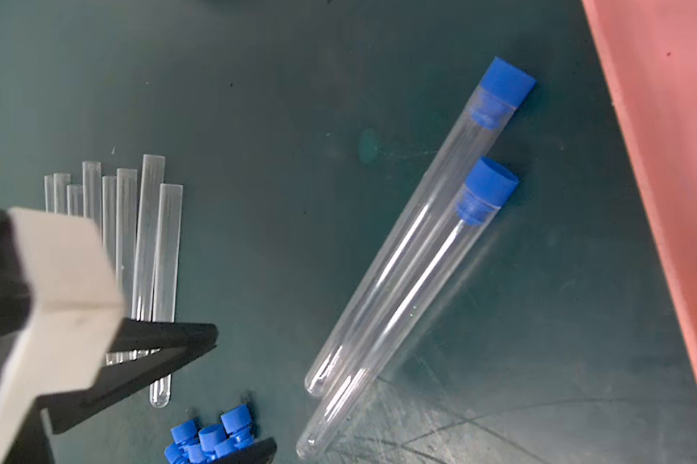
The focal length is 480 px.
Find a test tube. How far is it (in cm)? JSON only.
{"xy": [502, 89], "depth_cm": 17.1}
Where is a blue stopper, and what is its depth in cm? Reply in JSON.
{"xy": [492, 182], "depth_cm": 17.2}
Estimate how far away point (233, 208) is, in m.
0.30
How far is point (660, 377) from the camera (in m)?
0.14
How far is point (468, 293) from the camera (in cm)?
18.9
